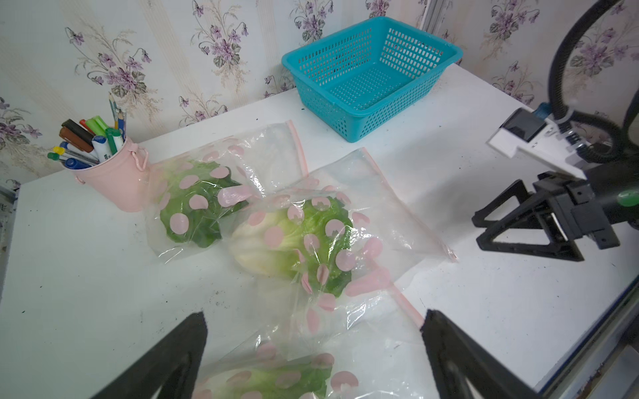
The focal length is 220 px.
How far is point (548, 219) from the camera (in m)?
0.23
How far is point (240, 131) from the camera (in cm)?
53.2
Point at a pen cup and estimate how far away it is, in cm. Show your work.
Location: (118, 178)
Edge pixels: (103, 195), (136, 144)
Size in the image = √((136 - 103)² + (195 - 144)²) = 61 px
Physical size ≈ 9.2 cm
Depth = focal length · physical size / size in the image = 220 · 9.2 / 61 = 33.2 cm
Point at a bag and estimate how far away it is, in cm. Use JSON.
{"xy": [205, 183], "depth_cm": 30.9}
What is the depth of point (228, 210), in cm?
30.9
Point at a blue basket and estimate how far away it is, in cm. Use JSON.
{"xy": [373, 67], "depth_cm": 66.8}
